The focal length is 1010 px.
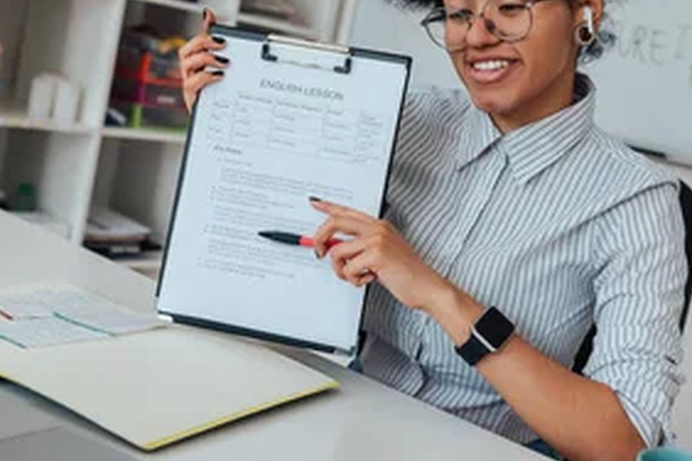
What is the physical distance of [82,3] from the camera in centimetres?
270

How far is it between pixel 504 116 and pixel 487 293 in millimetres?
245

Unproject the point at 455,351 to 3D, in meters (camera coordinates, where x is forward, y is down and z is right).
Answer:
(1.20, 0.14, 0.13)

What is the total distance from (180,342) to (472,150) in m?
0.45

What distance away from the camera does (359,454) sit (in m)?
0.92

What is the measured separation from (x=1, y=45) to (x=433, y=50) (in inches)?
44.9

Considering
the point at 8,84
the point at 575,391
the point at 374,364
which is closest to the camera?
the point at 575,391

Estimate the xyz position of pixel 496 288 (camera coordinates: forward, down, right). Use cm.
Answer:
(123, 7, 19)

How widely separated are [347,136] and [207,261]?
206 millimetres

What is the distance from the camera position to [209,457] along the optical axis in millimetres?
869

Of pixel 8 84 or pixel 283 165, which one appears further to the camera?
pixel 8 84

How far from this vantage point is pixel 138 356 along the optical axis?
104 centimetres

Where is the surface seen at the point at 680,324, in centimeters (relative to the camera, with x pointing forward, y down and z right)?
(119, 11, 40)

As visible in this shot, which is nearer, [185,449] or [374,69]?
[185,449]

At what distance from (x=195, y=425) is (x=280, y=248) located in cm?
27

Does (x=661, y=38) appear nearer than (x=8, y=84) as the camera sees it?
Yes

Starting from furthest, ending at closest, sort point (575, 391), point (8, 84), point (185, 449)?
point (8, 84)
point (575, 391)
point (185, 449)

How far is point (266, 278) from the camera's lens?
1121 millimetres

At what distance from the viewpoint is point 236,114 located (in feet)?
3.65

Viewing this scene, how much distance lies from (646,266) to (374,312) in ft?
1.13

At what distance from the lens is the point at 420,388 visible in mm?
1269

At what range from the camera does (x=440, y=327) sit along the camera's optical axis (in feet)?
3.88

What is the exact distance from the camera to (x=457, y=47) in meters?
1.27
